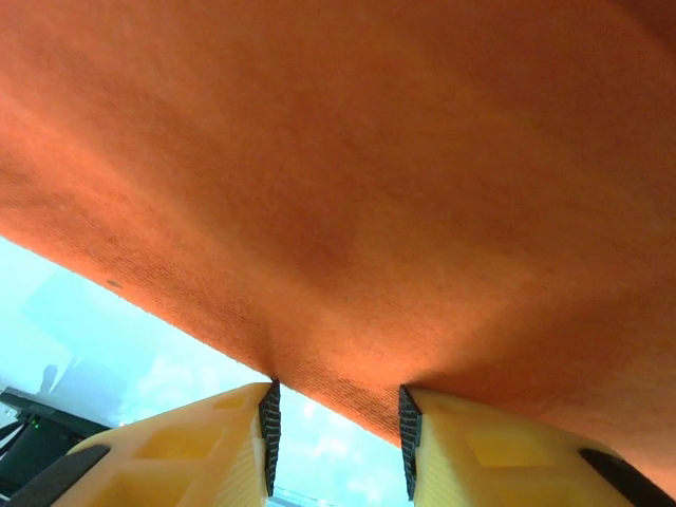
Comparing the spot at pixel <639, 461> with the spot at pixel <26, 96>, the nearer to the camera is the spot at pixel <26, 96>.
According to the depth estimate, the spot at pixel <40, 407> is 425 mm from the camera.
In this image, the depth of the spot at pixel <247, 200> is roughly 72 mm.
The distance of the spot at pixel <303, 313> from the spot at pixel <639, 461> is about 81 mm.
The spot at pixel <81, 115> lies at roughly 70 mm from the camera.
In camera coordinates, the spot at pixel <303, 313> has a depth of 85 mm.
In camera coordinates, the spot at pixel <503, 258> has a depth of 68 mm.
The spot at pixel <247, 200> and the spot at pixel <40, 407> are 487 mm apart.
